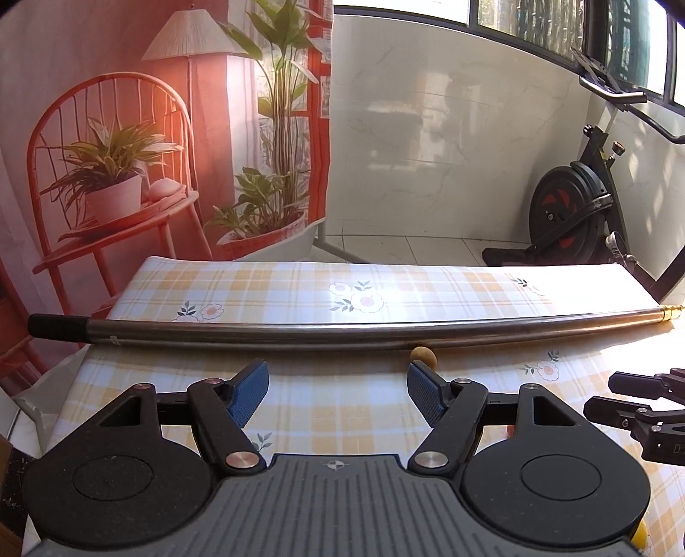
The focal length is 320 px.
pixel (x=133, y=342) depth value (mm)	286
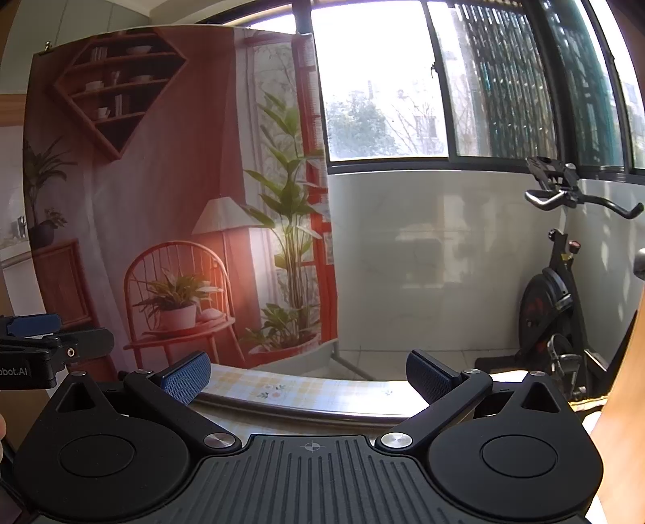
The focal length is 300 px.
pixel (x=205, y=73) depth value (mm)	884
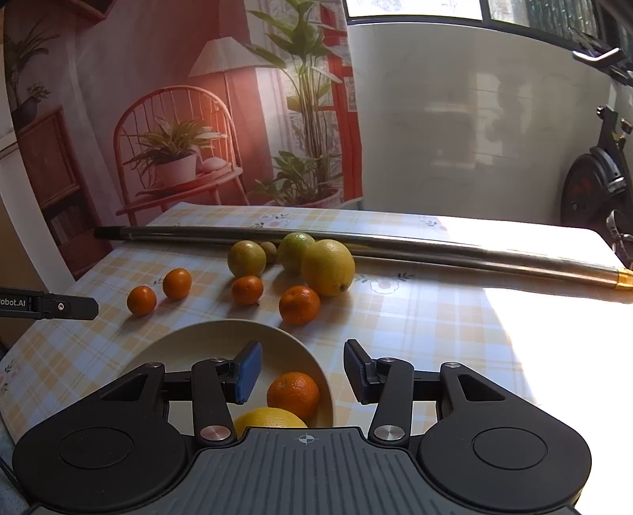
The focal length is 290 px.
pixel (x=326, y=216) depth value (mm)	474
